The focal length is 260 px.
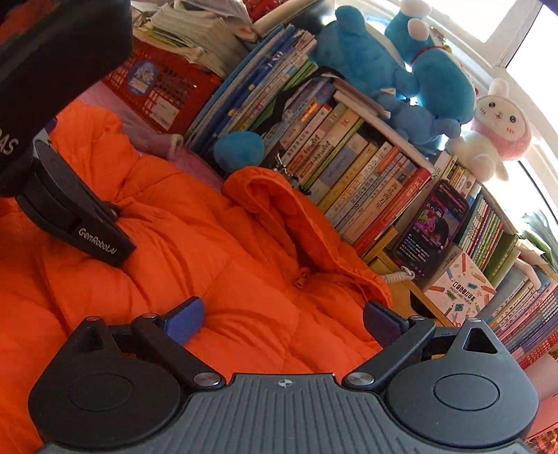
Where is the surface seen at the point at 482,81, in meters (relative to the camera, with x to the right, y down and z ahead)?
(0.472, -0.381, 0.400)

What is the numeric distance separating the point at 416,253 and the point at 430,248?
3.0 cm

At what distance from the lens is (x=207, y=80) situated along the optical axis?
365 mm

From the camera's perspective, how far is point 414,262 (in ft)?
1.362

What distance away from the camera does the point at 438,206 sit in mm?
405

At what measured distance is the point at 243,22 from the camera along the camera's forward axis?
33.2 centimetres

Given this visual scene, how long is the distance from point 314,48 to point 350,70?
0.075 metres

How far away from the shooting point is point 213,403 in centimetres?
4.8

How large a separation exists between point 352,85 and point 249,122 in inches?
7.27

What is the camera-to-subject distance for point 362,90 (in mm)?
378

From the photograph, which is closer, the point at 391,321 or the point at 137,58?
the point at 391,321

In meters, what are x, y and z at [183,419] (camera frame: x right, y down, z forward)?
(-0.021, 0.037, 0.041)

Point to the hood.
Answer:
(279, 205)

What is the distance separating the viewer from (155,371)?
0.055 metres

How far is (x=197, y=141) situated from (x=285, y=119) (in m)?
0.153

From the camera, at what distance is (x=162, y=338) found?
0.073 m

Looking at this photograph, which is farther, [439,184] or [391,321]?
[439,184]

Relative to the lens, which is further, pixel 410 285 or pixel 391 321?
pixel 410 285
